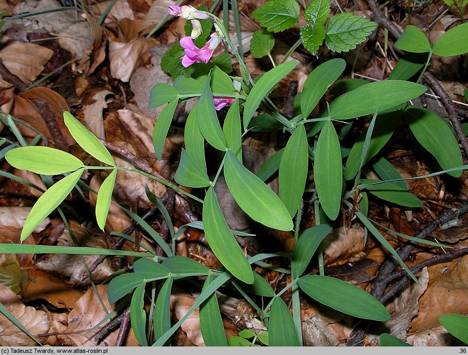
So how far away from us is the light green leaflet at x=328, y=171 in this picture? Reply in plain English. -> The distance from the camera to the light green leaflet at x=328, y=171 is 223 mm.
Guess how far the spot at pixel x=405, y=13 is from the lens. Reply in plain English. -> The depth of the spot at pixel x=405, y=13 is 362 mm.
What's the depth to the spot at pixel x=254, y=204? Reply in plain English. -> Relative to the camera, the spot at pixel x=254, y=204 sits at a depth of 189 mm.
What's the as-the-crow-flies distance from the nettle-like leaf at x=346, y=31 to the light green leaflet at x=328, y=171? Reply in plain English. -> Measured point to point, the nettle-like leaf at x=346, y=31 and the light green leaflet at x=328, y=171 are 97 mm apart.
